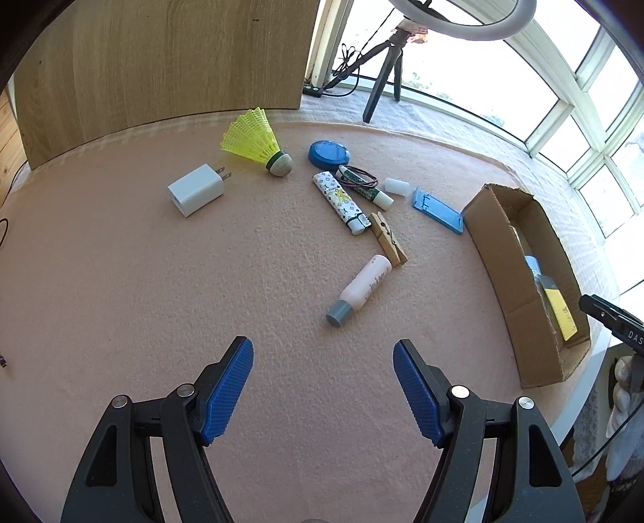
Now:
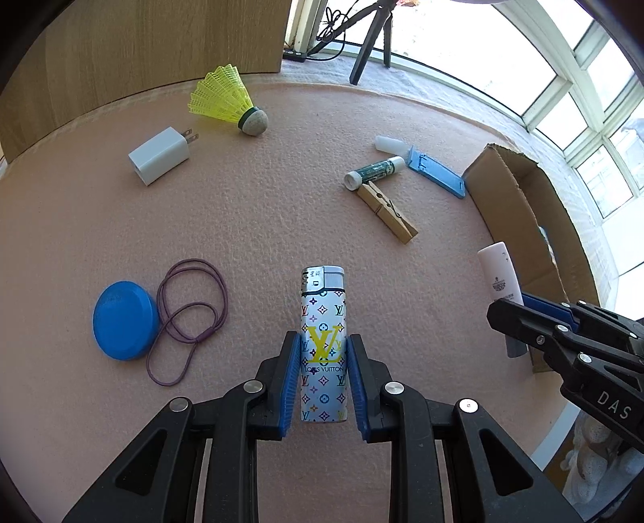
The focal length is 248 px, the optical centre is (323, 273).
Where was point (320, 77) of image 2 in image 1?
[336, 115]
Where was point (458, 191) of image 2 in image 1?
[457, 228]
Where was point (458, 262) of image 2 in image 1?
[452, 291]
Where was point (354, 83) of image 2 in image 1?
[367, 121]
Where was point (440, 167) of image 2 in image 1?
[442, 205]
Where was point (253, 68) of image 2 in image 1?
[275, 104]
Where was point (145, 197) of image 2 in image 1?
[185, 227]
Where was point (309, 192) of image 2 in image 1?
[328, 232]
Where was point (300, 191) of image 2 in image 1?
[321, 230]
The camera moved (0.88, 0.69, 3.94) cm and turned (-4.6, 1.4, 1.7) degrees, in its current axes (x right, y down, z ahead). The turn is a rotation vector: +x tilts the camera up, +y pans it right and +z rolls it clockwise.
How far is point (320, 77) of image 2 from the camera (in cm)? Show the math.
In image 1: (336, 115)
Lens distortion: too large to triangulate
Depth by eye ≈ 28.8 cm
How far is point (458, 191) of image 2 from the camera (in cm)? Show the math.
In image 1: (457, 228)
Lens distortion: too large to triangulate
Depth by eye ≈ 23.8 cm
